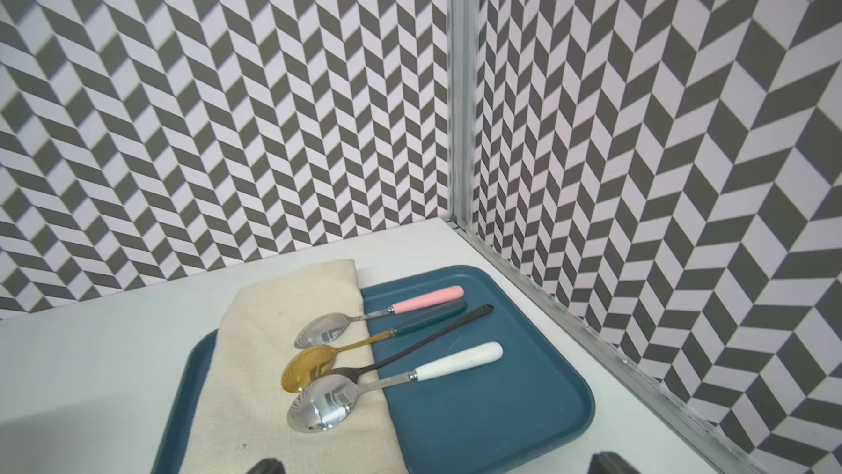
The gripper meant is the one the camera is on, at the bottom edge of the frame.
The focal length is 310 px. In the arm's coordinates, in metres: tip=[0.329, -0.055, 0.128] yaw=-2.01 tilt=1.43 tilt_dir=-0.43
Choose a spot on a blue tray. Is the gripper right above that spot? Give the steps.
Blue tray: at (479, 415)
Where the gripper would land: below the picture
Offset right in the picture ≈ 0.042 m
Offset up in the picture ≈ 0.101 m
Picture right, in the arm's axes = (cos(yaw), sin(yaw)) = (cos(-2.01), sin(-2.01)) = (-0.425, -0.905)
Picture up, in the arm's axes = (-sin(yaw), cos(yaw)) = (0.905, -0.425)
Move = offset right × picture right + offset up × picture up = 0.042 × (-0.425, -0.905) + 0.101 × (0.905, -0.425) = (0.074, -0.081) m
Target = tip + move = (0.329, -0.055) + (0.074, -0.081) = (0.403, -0.136) m
Distance to move = √(0.074² + (-0.081)²) = 0.110 m
Lined up (within 0.02 m)? 0.110 ≥ 0.02, so no
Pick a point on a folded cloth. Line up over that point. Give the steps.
Folded cloth: at (285, 406)
Where the gripper would land: below the picture
Offset right in the picture ≈ -0.109 m
Offset up in the picture ≈ 0.099 m
Picture right, in the arm's axes = (cos(yaw), sin(yaw)) = (cos(-2.01), sin(-2.01)) = (-0.425, -0.905)
Picture up, in the arm's axes = (-sin(yaw), cos(yaw)) = (0.905, -0.425)
Move = offset right × picture right + offset up × picture up = -0.109 × (-0.425, -0.905) + 0.099 × (0.905, -0.425) = (0.136, 0.057) m
Target = tip + move = (0.329, -0.055) + (0.136, 0.057) = (0.465, 0.002) m
Distance to move = √(0.136² + 0.057²) = 0.147 m
Lined up before the move (within 0.02 m)? 0.147 ≥ 0.02, so no
